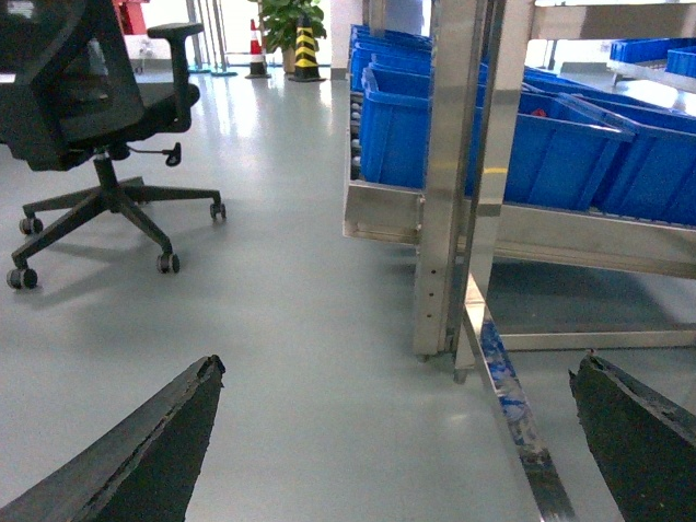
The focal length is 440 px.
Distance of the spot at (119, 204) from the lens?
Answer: Around 52.2 inches.
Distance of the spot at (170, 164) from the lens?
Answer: Around 50.4 inches.
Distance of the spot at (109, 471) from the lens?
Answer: Around 2.7 inches.
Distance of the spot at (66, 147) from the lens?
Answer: Around 42.4 inches.
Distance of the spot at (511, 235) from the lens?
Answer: Around 32.5 inches.
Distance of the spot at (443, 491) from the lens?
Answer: Around 26.6 inches.
